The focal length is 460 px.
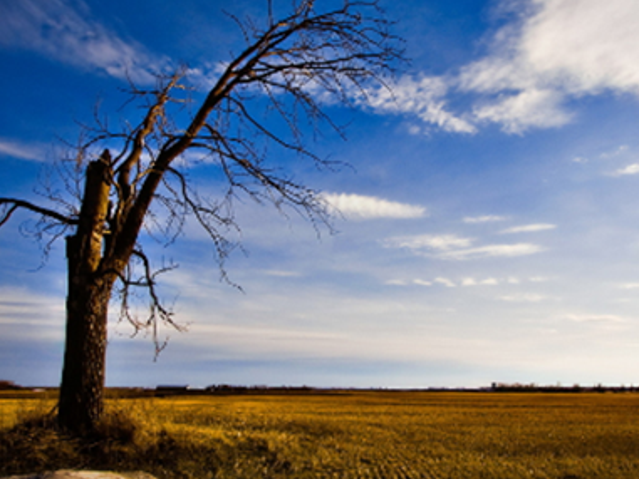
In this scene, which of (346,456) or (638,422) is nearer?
(346,456)

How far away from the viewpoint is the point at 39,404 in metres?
10.0

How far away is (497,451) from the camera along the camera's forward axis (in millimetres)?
13141

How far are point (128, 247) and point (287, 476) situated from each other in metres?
5.78

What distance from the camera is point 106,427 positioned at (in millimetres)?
9052

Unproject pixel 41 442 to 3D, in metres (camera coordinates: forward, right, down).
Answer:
(8.35, -4.65, 3.49)

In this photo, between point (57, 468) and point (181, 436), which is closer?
point (57, 468)

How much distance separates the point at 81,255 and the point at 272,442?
231 inches

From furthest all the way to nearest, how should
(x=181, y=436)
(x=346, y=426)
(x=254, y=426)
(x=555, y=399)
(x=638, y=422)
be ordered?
(x=555, y=399) > (x=638, y=422) > (x=346, y=426) > (x=254, y=426) > (x=181, y=436)

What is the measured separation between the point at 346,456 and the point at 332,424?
25.1 ft

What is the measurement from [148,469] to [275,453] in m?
2.89

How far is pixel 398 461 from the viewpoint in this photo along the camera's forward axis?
10.9 m

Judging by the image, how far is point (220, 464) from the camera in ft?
28.7

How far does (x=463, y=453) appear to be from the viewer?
12577 millimetres

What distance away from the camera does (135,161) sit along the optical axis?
10.8 m

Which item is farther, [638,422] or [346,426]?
[638,422]

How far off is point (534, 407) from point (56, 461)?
1463 inches

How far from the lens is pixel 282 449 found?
10.7m

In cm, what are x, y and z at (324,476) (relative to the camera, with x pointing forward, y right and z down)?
(887, 14, 464)

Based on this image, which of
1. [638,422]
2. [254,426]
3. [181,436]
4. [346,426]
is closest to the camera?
[181,436]

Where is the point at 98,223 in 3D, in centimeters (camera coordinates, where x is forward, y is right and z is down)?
(1016, -448, -29)

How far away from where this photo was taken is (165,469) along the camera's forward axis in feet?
26.9

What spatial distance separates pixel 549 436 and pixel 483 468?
8531 millimetres
